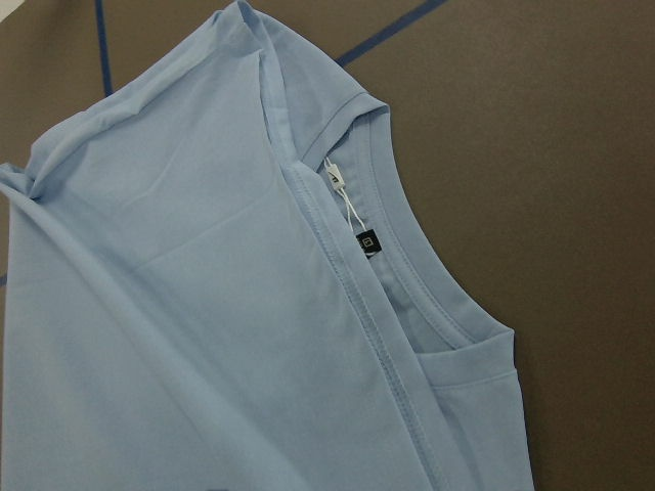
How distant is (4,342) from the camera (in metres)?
0.402

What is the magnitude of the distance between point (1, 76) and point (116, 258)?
0.372 m

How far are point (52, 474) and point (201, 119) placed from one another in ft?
0.940

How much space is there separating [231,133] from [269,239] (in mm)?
101

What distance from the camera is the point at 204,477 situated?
0.283m

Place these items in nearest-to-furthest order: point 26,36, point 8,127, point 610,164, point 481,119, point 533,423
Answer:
point 533,423
point 610,164
point 481,119
point 8,127
point 26,36

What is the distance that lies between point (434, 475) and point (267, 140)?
23.8 centimetres

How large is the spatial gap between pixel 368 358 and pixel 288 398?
0.180ft

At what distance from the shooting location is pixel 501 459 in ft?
0.719

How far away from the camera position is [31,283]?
1.344 ft

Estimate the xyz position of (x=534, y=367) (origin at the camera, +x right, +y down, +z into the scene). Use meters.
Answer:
(0.099, 0.059, 0.226)

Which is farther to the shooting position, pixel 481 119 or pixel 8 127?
pixel 8 127

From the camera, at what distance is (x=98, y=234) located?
0.397m

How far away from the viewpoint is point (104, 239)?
15.42 inches

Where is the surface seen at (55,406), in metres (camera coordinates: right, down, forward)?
(-0.205, 0.122, 0.354)

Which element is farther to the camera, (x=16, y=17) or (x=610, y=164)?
(x=16, y=17)

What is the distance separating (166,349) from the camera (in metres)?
0.326

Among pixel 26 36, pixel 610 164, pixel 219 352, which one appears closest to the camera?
pixel 610 164

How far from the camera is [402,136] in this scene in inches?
11.76

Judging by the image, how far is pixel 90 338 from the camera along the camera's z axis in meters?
0.361

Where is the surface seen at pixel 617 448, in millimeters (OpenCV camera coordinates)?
(124, 88, 203)

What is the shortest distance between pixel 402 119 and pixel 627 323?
0.560 feet

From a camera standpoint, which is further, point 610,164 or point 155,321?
point 155,321
